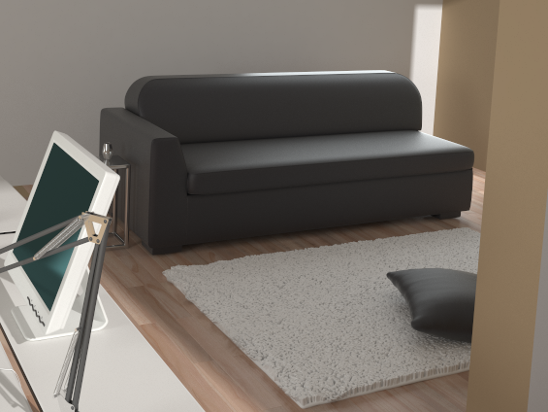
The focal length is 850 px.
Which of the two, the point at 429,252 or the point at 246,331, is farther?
the point at 429,252

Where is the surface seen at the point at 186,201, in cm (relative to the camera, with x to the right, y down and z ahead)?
(-47, -3, 462)

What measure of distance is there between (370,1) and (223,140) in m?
2.23

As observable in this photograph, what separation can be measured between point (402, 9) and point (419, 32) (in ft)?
0.88

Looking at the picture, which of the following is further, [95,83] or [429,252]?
[95,83]

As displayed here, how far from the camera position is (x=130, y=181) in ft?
15.2

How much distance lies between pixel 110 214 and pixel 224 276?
121cm

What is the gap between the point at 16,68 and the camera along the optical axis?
5563 millimetres

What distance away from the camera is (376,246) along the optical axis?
16.1 ft

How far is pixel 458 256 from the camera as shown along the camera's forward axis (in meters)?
4.83

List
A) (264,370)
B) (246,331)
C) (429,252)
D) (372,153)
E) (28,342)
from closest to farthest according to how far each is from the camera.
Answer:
(28,342) → (264,370) → (246,331) → (429,252) → (372,153)

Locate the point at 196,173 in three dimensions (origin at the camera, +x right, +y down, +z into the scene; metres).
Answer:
(-0.41, -0.17, 4.58)

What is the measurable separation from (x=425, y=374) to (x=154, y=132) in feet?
6.31

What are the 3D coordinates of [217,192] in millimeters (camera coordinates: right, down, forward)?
(-305, -73, 4669)

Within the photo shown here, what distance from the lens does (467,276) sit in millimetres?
4026

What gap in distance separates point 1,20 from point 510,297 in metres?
4.00

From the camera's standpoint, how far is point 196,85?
5.24 metres

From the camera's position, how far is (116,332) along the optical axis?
7.02 feet

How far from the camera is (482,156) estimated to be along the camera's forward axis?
6904 millimetres

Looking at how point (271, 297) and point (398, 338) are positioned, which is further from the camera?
point (271, 297)

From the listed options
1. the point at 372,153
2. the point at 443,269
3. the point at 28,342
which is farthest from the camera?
the point at 372,153

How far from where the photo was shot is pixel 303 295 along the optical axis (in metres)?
4.17

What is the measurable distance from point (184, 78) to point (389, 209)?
1.49m
